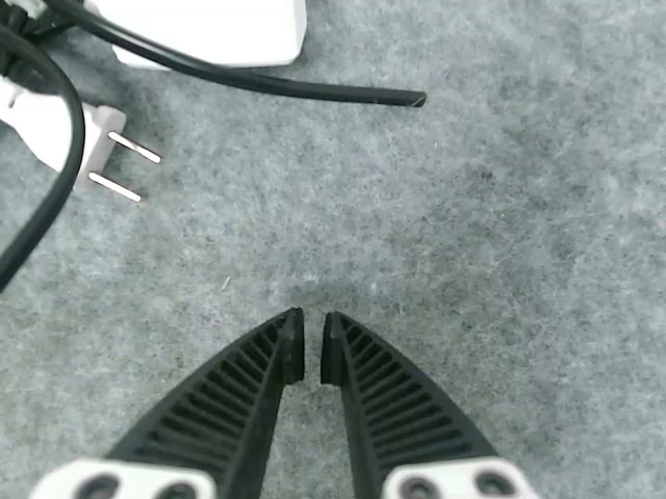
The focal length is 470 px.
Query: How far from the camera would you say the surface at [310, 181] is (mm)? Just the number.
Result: 143
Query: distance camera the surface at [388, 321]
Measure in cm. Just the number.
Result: 14.1
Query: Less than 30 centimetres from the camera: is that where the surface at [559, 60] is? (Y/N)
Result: Y
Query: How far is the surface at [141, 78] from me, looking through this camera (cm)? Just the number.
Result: 14.2
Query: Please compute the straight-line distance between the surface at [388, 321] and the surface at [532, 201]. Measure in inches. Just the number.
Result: 2.3
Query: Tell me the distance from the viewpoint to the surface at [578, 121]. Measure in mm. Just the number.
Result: 152
